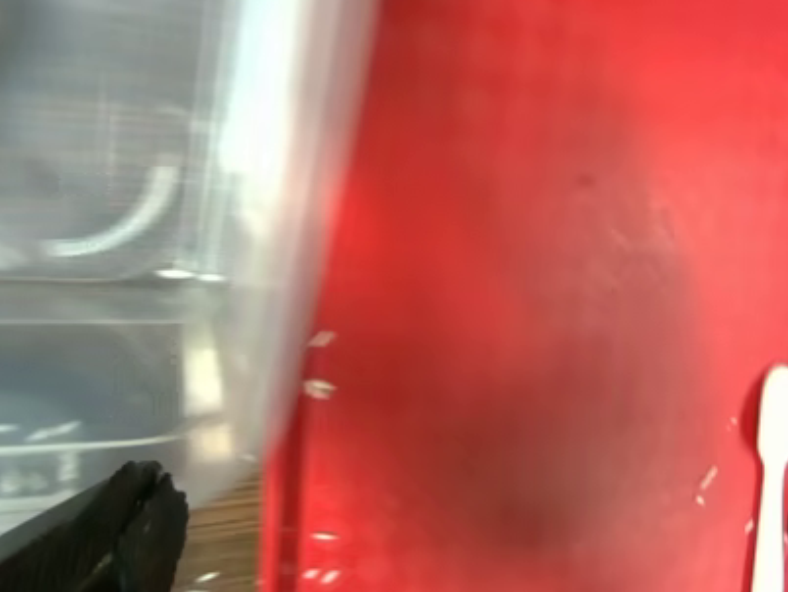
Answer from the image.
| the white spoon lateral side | right |
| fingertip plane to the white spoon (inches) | 7.2 |
